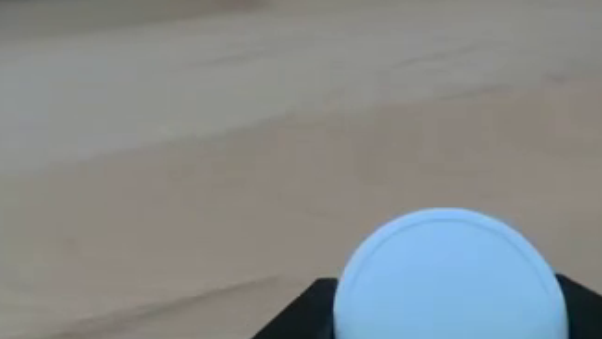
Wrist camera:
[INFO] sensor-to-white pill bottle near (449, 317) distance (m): 0.081
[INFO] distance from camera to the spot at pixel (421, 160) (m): 0.183
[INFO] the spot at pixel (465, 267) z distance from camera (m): 0.085
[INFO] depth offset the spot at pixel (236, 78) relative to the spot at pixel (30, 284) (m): 0.031
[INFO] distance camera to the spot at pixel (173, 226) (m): 0.173
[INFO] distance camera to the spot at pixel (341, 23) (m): 0.209
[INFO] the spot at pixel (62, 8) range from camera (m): 0.209
